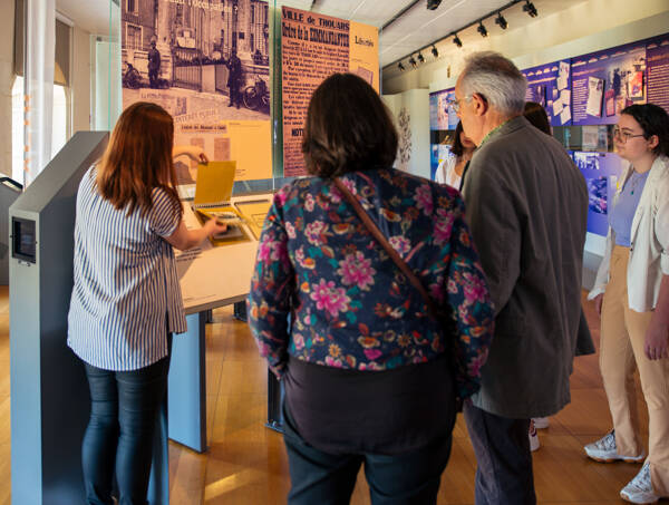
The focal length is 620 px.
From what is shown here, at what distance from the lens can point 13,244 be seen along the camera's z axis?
213cm

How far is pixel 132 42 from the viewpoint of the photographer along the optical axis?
249 cm

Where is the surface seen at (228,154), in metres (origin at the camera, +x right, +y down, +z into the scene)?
(-0.51, -0.47, 2.98)

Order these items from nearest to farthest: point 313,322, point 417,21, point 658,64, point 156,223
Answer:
point 313,322, point 156,223, point 658,64, point 417,21

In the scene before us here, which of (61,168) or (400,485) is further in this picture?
(61,168)

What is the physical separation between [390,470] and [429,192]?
2.01ft

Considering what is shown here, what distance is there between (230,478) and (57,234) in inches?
55.5

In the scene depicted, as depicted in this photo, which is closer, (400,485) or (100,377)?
(400,485)

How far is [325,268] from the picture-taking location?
129 centimetres

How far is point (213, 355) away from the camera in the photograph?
4.73 meters

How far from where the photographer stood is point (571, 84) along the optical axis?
7.23 meters

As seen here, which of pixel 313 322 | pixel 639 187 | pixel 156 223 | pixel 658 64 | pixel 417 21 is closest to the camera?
pixel 313 322

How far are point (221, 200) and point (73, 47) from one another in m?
8.87

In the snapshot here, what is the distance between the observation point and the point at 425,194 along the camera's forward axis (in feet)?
4.33

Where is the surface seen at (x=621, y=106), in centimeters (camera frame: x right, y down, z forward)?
(292, -148, 634)

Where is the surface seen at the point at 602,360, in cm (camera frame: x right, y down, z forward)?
(126, 51, 293)

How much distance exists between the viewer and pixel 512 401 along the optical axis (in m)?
1.68

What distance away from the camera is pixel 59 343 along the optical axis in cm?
213

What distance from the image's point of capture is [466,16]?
9344 millimetres

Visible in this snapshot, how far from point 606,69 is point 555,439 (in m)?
4.71

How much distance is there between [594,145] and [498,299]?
597 centimetres

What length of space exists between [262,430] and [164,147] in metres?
1.91

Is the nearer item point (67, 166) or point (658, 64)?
point (67, 166)
